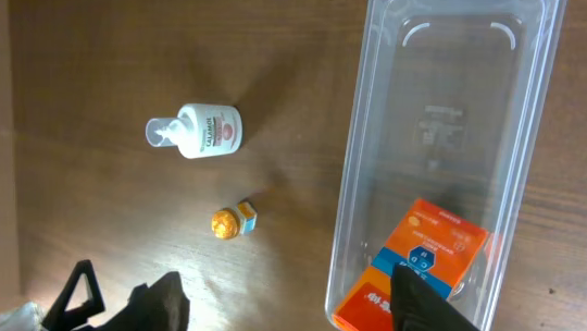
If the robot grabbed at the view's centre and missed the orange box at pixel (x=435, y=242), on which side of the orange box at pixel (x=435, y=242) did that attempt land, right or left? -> Left
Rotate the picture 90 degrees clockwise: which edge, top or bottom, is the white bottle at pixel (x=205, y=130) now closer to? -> Top
